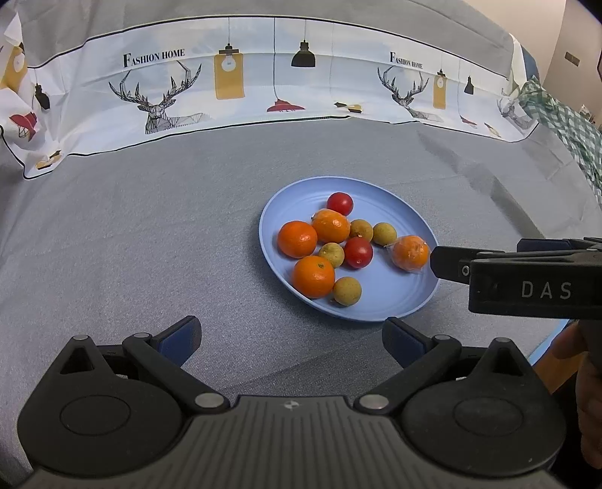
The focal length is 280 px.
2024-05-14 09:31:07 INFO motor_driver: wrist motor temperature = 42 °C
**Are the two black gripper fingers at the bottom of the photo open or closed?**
Open

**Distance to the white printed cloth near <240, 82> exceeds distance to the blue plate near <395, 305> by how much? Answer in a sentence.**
Compared with the blue plate near <395, 305>, the white printed cloth near <240, 82> is farther from the lens by 0.257 m.

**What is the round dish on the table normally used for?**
It is normally used for holding or serving food.

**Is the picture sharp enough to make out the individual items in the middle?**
Yes, the items in the middle are in clear focus and evenly lit.

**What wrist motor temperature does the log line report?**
The log line reports a wrist motor temperature of 42 °C.

